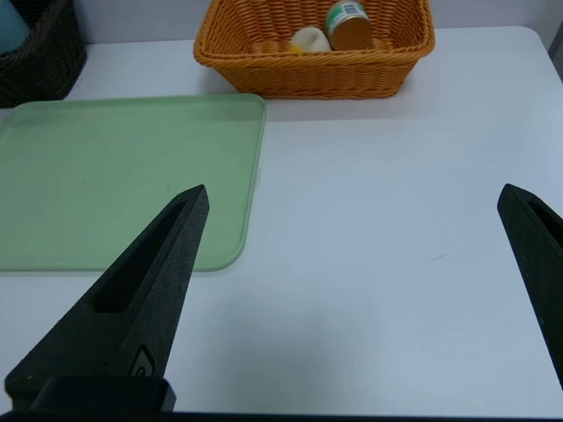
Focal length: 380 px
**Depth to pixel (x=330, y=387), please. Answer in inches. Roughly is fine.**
12 in, roughly.

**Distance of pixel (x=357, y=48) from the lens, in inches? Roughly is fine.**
It's about 21 in away.

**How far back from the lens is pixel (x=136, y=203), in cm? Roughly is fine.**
I'd estimate 46 cm.

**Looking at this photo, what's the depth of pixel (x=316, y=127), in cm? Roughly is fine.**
It's roughly 50 cm from the lens.

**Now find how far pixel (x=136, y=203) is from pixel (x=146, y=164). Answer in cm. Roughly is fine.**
Roughly 6 cm in a straight line.

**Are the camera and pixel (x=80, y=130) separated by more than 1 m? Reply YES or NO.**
NO.

